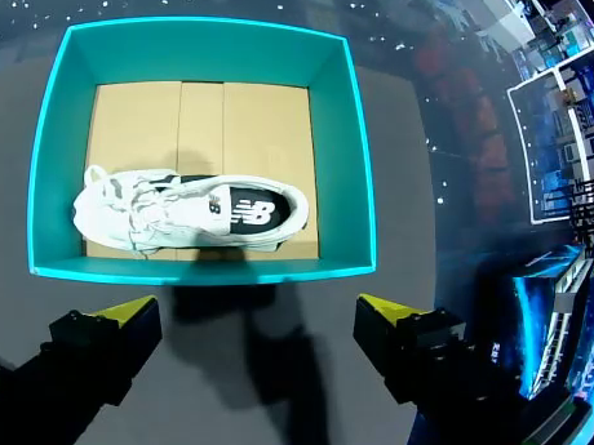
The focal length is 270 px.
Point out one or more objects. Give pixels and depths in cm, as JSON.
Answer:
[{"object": "white shoe", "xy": [189, 214], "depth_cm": 26.7}]

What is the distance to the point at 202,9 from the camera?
37.8 centimetres

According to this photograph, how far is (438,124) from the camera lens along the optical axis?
1.841ft

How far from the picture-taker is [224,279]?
0.237 m

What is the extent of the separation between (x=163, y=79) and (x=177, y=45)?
0.271 ft

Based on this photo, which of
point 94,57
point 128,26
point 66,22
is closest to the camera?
point 128,26

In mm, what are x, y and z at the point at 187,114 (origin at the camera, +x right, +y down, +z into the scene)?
(-158, -160, 359)

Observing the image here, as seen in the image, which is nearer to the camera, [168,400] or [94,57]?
[94,57]

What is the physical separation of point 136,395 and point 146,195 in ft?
1.044

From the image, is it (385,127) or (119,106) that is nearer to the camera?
(119,106)

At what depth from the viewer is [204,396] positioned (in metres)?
0.347

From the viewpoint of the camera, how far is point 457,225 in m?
0.559

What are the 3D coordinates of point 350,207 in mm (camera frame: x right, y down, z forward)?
(67, -19, 335)

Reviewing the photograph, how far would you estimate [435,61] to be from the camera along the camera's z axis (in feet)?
1.957

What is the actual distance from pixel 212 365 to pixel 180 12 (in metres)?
0.615

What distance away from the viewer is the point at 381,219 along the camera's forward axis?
47.5 centimetres

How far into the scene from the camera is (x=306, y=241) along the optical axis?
1.359ft

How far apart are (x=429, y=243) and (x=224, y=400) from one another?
475mm
